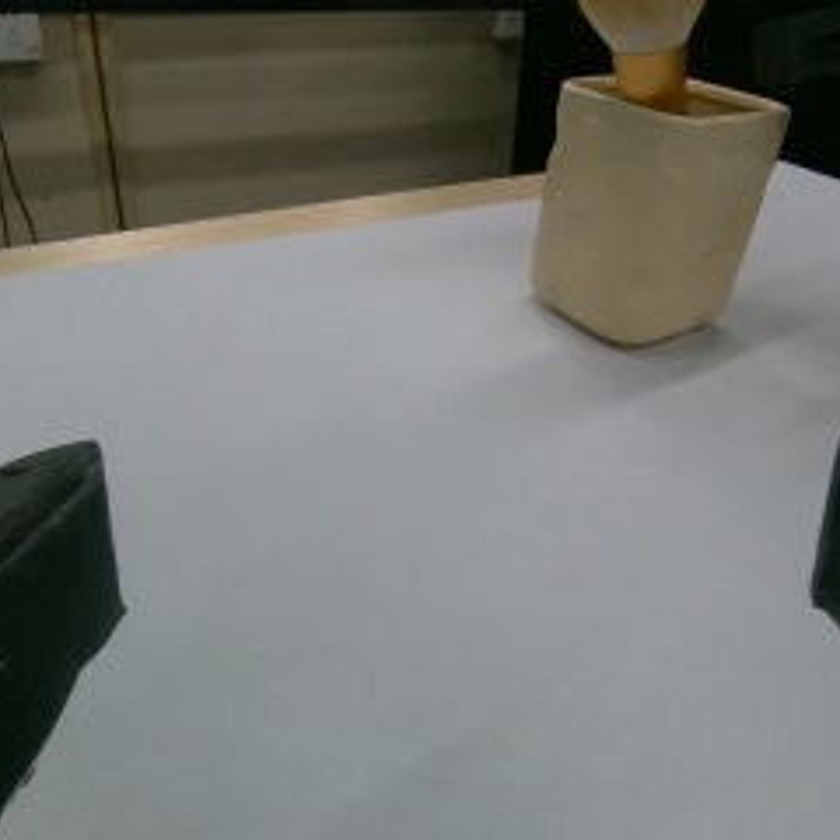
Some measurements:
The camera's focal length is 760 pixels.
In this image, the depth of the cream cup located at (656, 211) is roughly 0.324 metres.
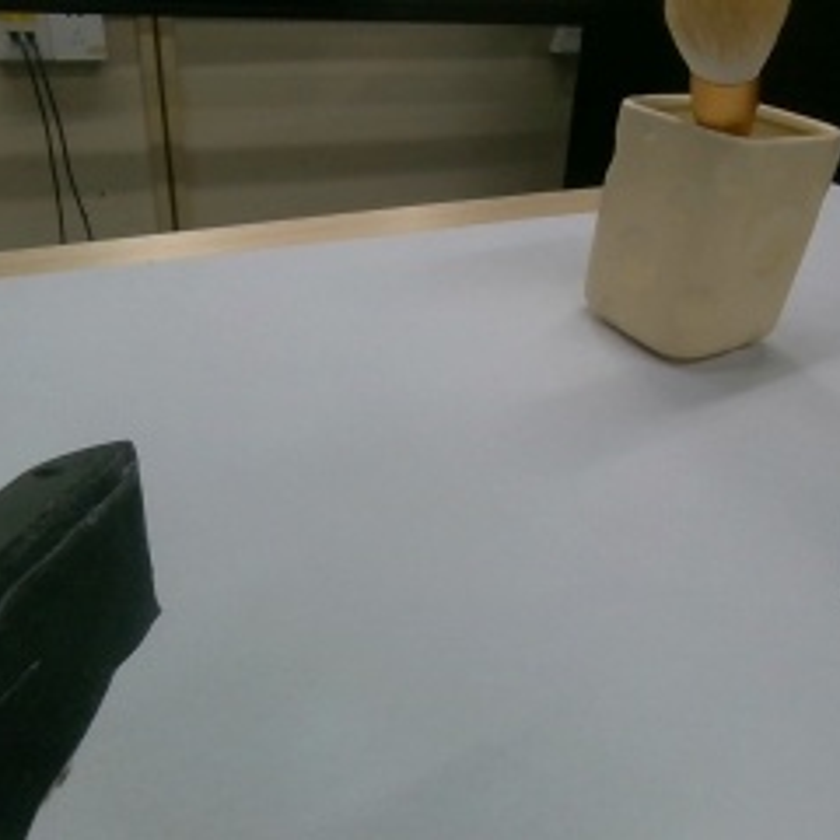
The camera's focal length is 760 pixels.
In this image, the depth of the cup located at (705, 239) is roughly 0.332 metres.
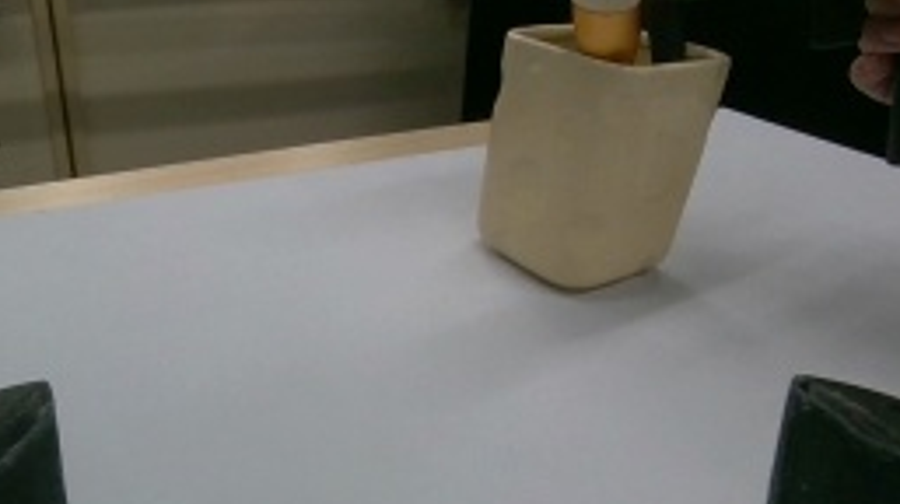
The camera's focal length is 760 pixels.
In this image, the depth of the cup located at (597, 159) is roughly 0.330 metres.
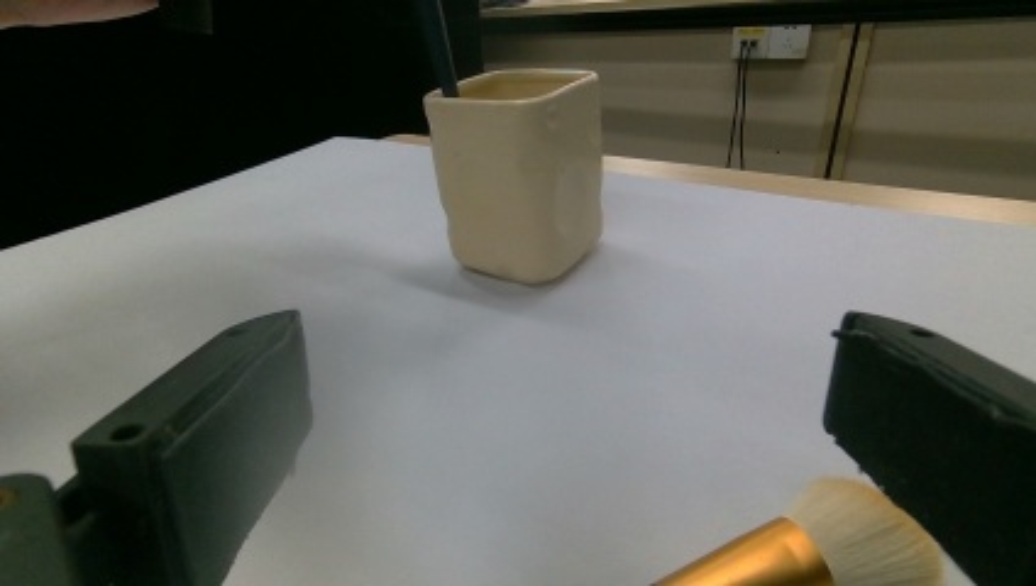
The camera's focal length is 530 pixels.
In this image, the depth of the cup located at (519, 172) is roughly 0.275 metres.
